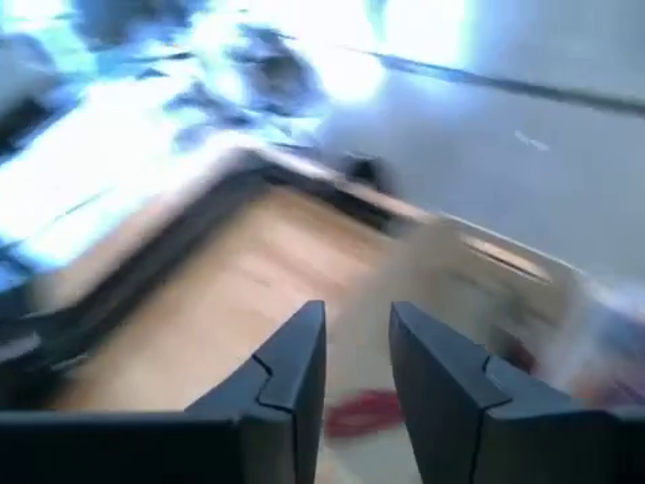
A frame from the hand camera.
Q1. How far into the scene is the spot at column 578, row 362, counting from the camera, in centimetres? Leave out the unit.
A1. 30.6

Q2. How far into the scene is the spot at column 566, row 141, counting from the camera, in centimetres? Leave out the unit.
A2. 155.0

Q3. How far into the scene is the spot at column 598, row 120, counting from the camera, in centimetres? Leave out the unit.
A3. 156.8

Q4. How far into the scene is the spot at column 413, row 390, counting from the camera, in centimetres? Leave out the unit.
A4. 8.5

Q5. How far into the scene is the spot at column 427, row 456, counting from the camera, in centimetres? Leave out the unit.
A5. 7.9

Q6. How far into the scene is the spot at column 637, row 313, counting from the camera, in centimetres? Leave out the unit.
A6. 26.3

